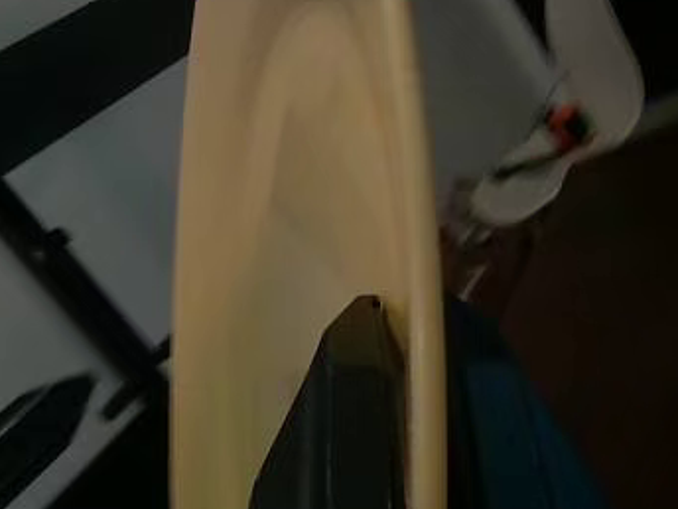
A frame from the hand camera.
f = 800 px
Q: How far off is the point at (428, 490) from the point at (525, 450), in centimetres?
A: 1.3 centimeters
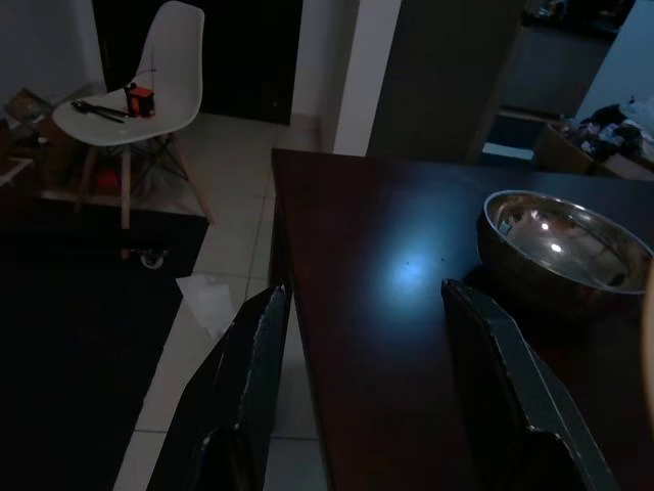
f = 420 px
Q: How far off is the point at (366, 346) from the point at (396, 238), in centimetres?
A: 16.2 centimeters
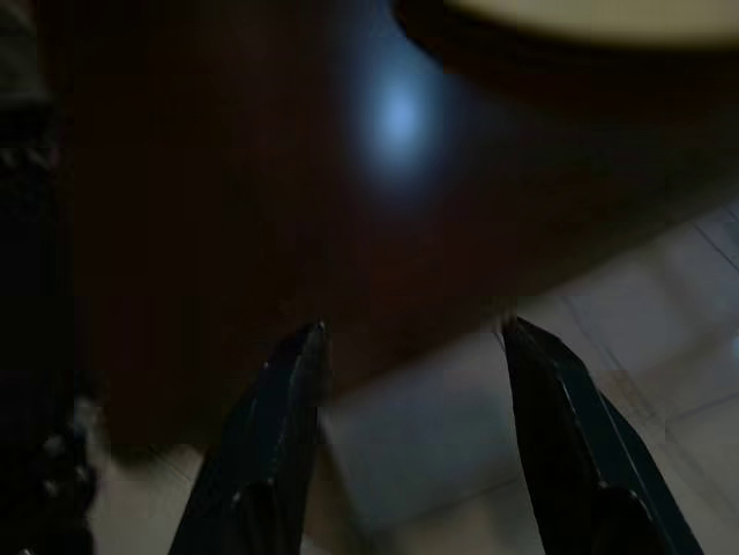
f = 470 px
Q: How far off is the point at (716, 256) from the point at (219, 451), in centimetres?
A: 110.2 centimeters
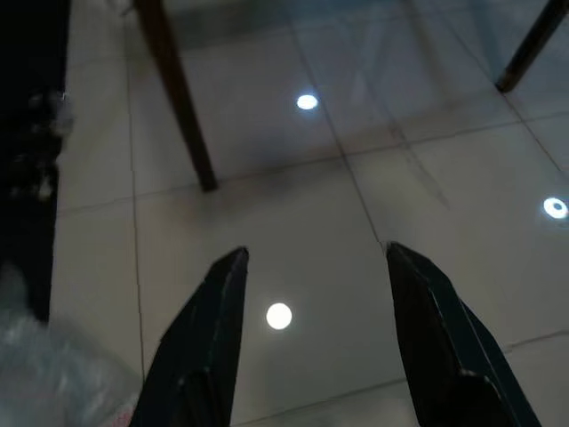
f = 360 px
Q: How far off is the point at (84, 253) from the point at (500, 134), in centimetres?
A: 110.5 centimeters
